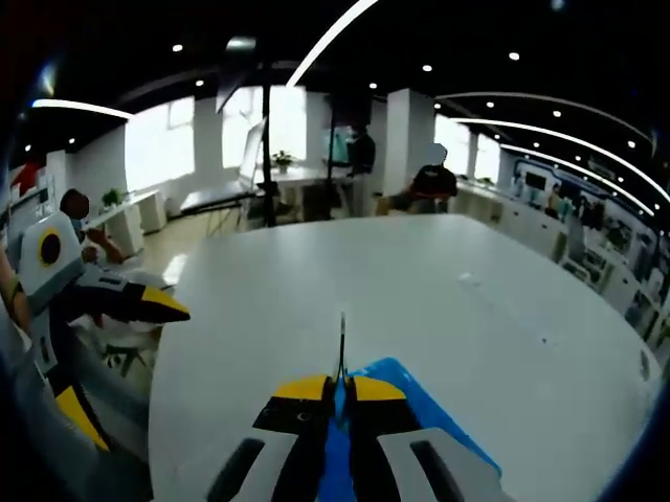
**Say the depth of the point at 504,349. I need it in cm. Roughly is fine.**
26

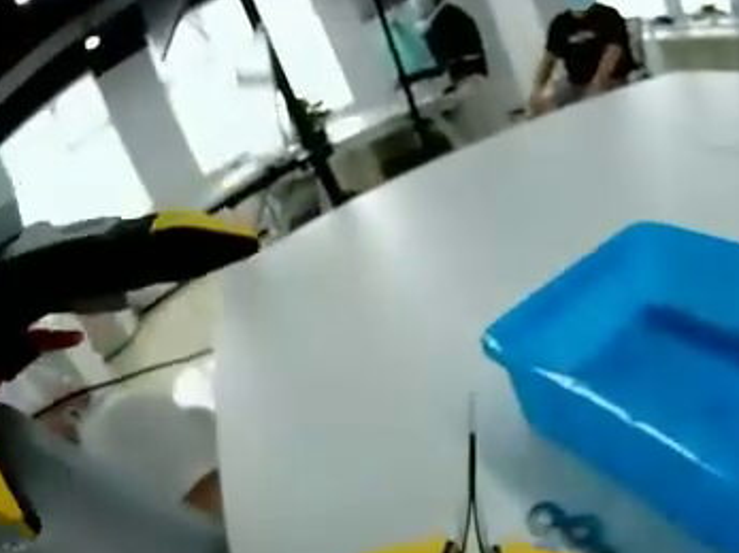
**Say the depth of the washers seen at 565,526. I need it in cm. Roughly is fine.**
14

